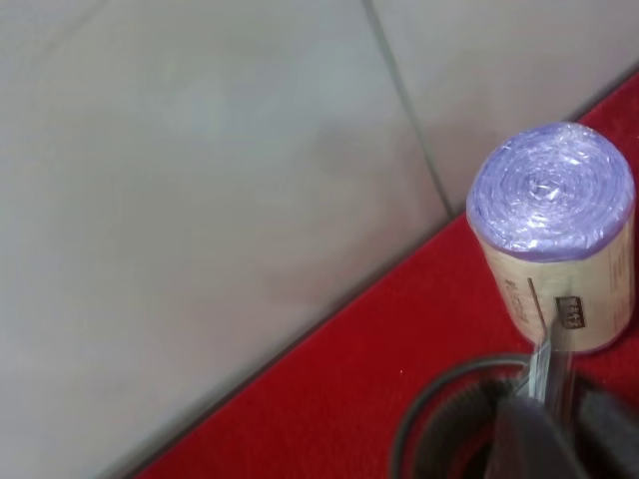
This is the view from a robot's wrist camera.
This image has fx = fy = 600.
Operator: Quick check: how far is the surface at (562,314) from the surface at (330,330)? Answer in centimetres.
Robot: That's roughly 13.8 centimetres.
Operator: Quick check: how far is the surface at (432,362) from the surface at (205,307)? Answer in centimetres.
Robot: That's roughly 12.2 centimetres.
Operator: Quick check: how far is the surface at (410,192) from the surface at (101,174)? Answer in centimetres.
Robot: That's roughly 16.8 centimetres.
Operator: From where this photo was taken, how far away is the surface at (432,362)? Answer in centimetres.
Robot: I'd say 31.9 centimetres.
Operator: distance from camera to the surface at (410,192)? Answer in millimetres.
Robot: Looks like 337 millimetres.
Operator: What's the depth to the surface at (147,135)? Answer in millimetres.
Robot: Approximately 236 millimetres.
